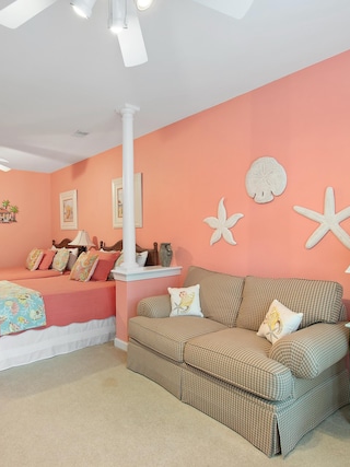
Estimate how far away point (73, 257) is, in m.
5.383
